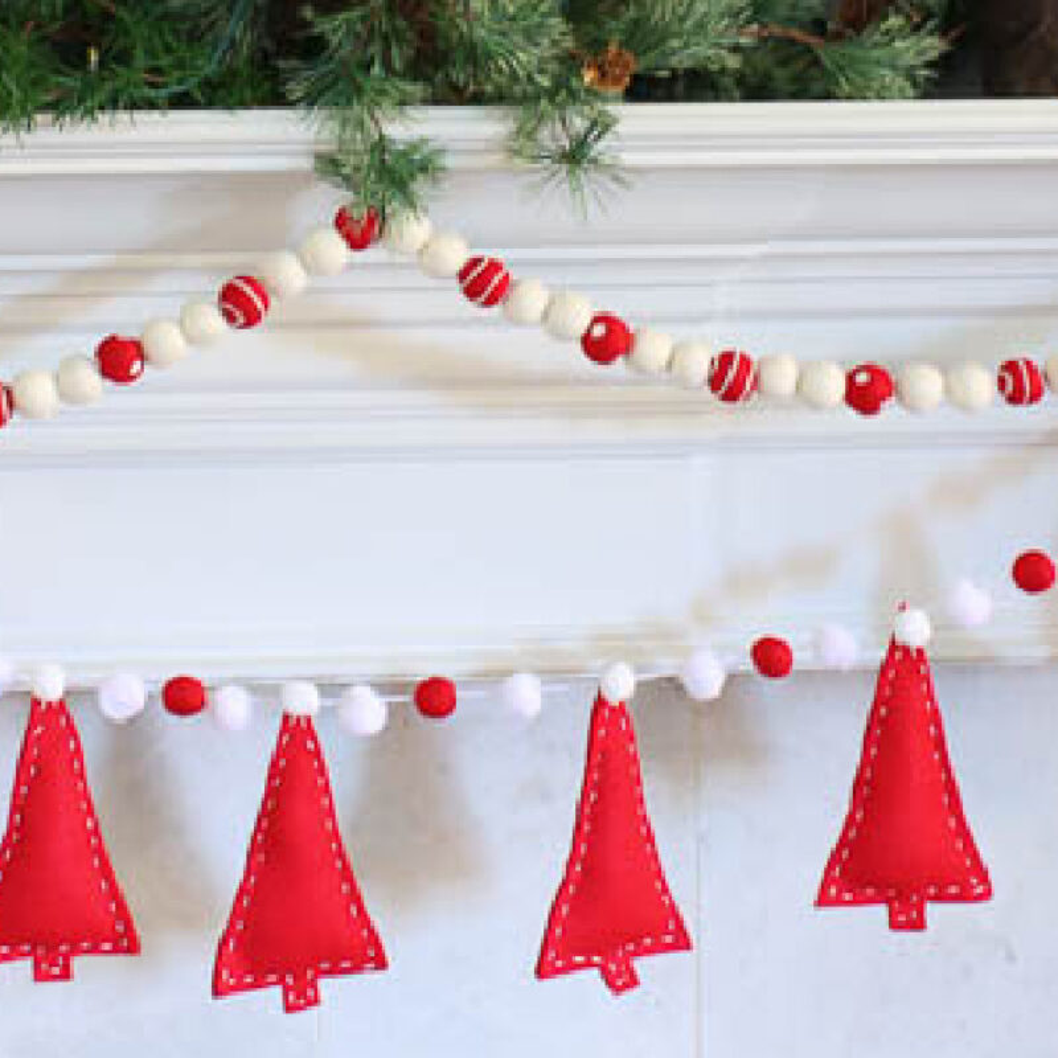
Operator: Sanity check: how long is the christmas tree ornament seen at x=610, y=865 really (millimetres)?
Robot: 153 mm
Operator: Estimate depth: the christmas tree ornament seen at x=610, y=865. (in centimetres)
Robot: 137.0 cm
